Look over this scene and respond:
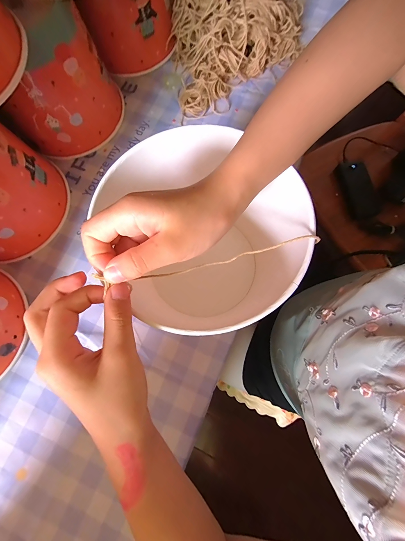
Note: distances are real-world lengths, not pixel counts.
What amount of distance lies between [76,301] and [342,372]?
213mm

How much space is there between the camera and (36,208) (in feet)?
0.921

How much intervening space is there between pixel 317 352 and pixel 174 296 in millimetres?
163

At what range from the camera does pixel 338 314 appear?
22.7cm

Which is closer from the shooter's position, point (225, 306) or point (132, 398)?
point (132, 398)

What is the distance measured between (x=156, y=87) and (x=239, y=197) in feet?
1.095

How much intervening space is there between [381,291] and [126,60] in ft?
1.461

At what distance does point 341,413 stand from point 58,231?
36.4 cm

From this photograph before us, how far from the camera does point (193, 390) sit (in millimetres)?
270

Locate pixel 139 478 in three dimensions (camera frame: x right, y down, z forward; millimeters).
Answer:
(-37, 121, 139)

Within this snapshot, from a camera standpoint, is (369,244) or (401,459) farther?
(369,244)

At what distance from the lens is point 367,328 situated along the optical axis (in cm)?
19.7

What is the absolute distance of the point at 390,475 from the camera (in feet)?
0.491

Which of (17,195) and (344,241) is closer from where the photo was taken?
(17,195)

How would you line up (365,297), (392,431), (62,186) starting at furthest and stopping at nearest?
(62,186) → (365,297) → (392,431)

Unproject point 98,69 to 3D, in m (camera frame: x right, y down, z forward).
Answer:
(-0.127, -0.248, 0.295)

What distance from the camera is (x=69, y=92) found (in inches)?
10.76

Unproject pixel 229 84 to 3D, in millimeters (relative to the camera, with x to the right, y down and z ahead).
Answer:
(41, -284, 366)

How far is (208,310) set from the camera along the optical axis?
28.4 cm

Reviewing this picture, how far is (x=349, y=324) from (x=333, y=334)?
0.054ft

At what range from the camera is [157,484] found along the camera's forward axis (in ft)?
0.504

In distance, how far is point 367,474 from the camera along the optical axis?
0.525ft

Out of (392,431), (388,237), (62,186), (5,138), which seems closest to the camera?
(392,431)
